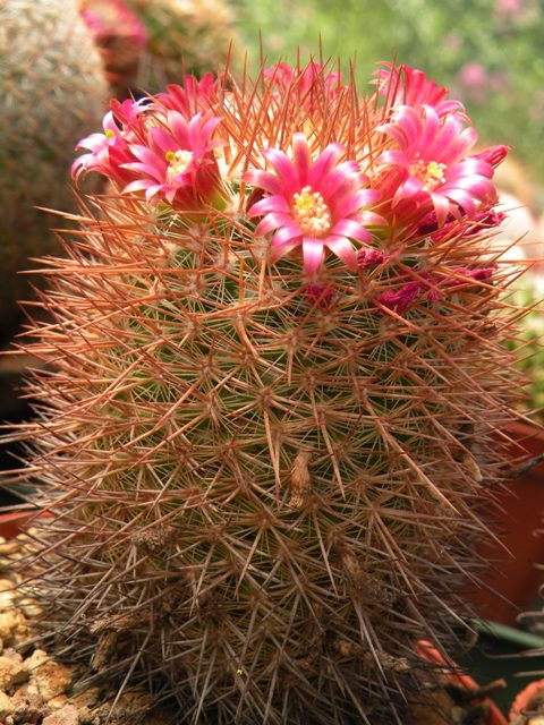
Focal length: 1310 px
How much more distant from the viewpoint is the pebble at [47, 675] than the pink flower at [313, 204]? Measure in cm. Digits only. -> 2.5
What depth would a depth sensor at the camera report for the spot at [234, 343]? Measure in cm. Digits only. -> 16.8
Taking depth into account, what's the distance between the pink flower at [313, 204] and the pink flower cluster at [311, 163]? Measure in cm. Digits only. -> 0.7
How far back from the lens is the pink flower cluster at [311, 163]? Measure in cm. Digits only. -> 17.0
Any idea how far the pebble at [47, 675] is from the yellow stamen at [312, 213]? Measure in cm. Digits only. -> 7.9
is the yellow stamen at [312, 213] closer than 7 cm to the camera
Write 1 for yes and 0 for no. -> 0
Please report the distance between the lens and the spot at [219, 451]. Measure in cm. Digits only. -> 16.8
